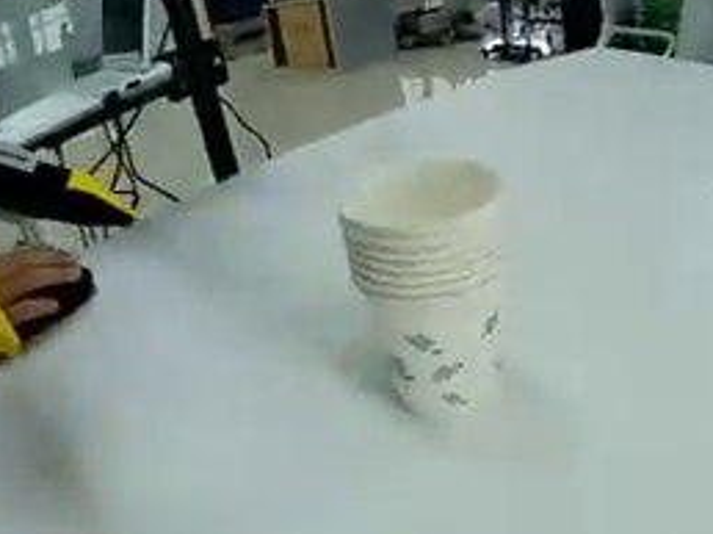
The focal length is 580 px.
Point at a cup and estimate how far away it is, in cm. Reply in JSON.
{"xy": [426, 225], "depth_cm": 23.0}
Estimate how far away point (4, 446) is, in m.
0.315
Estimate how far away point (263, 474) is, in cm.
28.2
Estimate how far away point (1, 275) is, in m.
0.407
